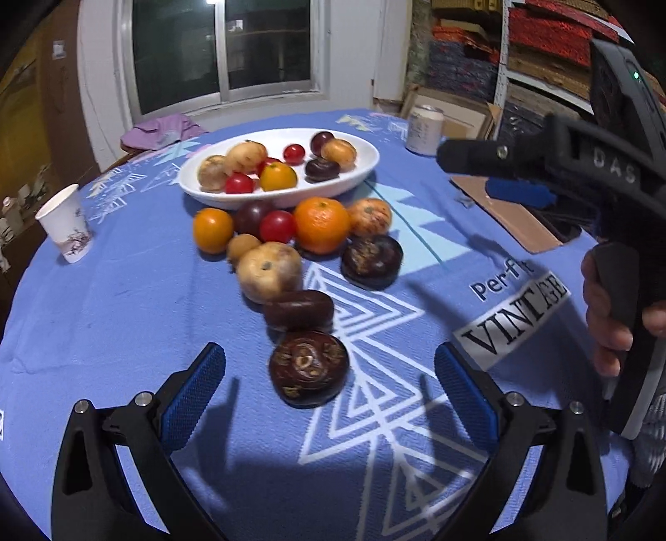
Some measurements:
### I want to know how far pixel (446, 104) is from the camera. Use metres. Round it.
1.07 m.

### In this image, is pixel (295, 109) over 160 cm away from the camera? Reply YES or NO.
NO

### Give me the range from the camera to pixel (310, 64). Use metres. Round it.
Roughly 1.16 m.

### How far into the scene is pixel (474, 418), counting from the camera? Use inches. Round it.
Roughly 3 in from the viewpoint.

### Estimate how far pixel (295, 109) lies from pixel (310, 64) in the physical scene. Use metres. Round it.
I'd say 0.34 m.

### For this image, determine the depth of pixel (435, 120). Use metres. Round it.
Roughly 0.35 m from the viewpoint.

